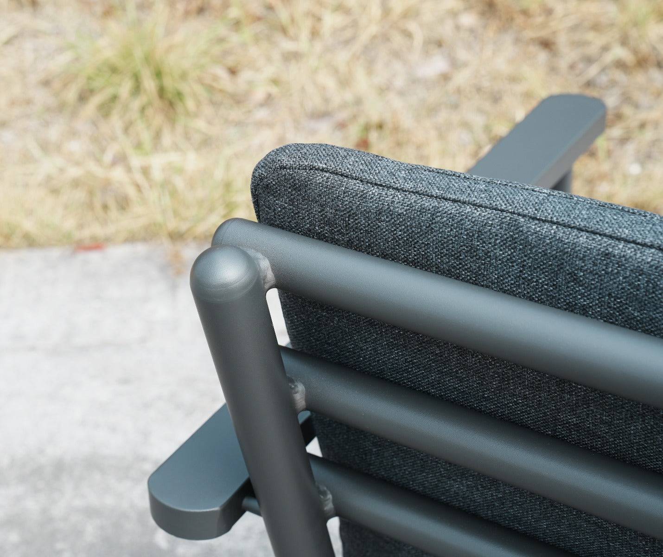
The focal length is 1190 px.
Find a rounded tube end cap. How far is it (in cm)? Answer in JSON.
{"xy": [223, 273], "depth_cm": 69.1}
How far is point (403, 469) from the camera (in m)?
0.87
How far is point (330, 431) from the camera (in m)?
0.92
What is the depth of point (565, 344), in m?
0.65
